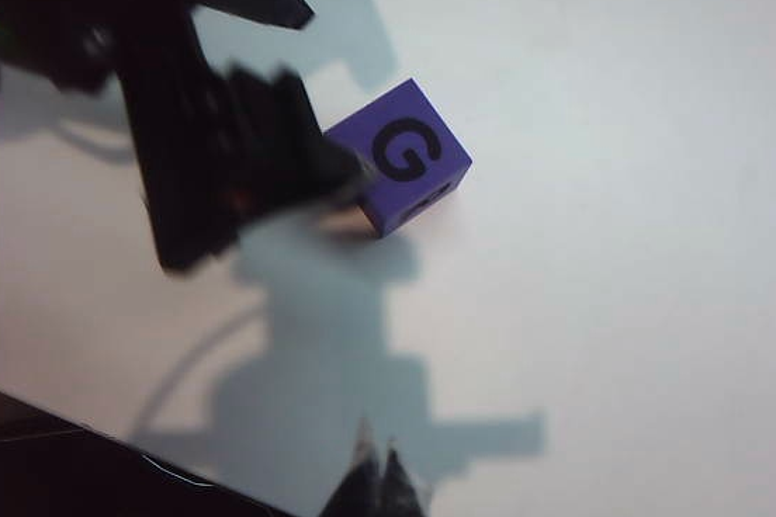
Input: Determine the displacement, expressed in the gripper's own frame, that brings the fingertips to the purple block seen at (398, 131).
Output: left by 1.5 centimeters, down by 4.1 centimeters and forward by 21.0 centimeters
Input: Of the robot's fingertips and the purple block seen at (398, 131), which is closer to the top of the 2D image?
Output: the purple block seen at (398, 131)
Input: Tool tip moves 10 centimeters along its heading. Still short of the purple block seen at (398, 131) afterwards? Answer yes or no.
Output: yes
